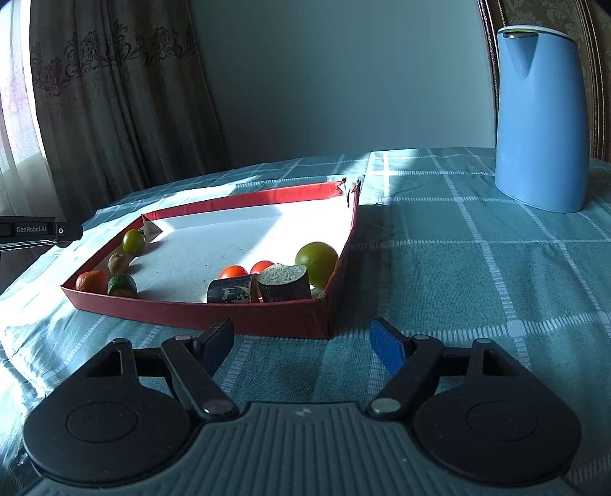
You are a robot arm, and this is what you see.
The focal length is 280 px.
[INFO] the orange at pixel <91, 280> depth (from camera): 24.6 cm
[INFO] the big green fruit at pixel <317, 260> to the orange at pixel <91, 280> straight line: 24.2 cm
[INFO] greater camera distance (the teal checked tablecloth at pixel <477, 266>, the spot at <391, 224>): the spot at <391, 224>
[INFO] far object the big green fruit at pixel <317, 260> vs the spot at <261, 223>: the spot at <261, 223>
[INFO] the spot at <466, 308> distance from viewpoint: 16.8 cm
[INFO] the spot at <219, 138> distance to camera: 131.1 cm
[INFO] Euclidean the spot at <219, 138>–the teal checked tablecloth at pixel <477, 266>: 137.4 cm
